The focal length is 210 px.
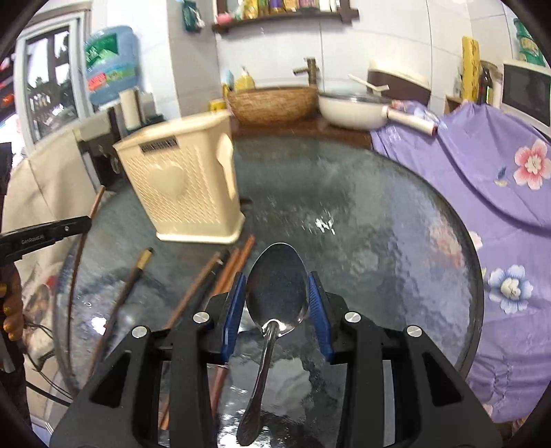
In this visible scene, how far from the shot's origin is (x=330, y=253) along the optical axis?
0.250m

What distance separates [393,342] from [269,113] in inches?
31.00

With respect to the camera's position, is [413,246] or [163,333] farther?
[413,246]

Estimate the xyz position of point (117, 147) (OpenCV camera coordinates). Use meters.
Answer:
(-0.193, -0.091, 0.193)

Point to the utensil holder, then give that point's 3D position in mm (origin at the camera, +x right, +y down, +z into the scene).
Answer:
(186, 190), at (-104, -37, 229)

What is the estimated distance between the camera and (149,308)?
0.654 ft

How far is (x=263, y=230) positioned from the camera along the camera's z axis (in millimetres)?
294

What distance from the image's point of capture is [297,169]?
438mm

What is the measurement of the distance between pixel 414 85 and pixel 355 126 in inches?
15.08

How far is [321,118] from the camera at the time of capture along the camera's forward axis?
2.683 feet

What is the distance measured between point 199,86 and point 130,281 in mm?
1020

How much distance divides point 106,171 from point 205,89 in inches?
26.27

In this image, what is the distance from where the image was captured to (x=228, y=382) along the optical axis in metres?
0.140

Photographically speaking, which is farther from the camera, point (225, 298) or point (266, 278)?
point (266, 278)

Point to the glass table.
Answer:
[395,241]

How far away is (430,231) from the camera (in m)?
0.260

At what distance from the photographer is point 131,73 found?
2.031ft

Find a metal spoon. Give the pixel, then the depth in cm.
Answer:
[275, 293], 12.2 cm

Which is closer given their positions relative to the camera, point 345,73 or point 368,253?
point 368,253

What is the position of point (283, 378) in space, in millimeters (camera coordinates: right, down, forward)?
(6, 131, 142)
